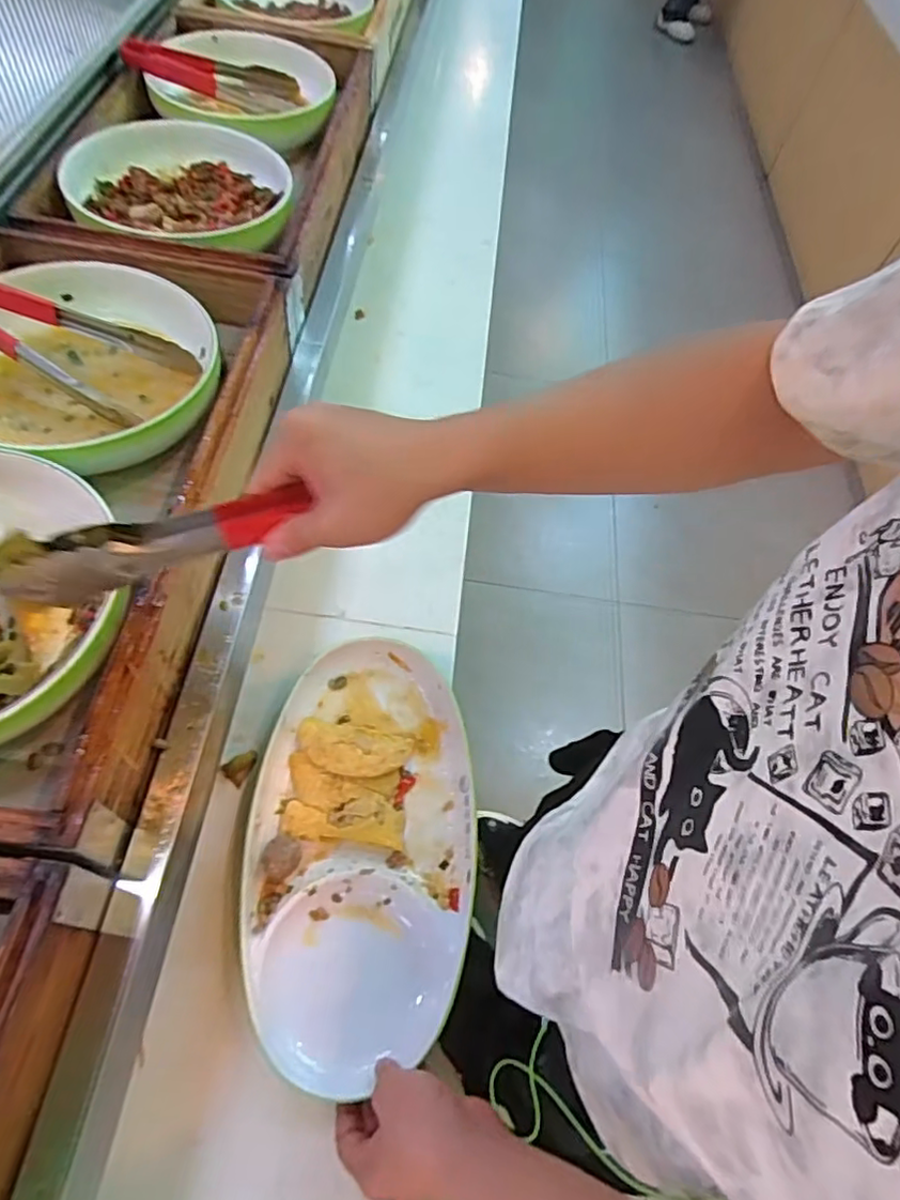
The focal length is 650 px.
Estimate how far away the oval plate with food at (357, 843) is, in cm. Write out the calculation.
Opposite edges: (374, 637), (342, 1103)
Real size ~ 41.1 cm
Size in the image = sqrt((374 - 342)**2 + (1103 - 637)**2) = 467 px
Distance = focal length * real size / size in the image = 650 * 41.1 / 467 = 57.2 cm
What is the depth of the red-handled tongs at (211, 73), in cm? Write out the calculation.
Opposite edges: (120, 58), (302, 98)
Real size ~ 24.1 cm
Size in the image = sqrt((302 - 120)**2 + (98 - 58)**2) = 186 px
Distance = focal length * real size / size in the image = 650 * 24.1 / 186 = 84.2 cm
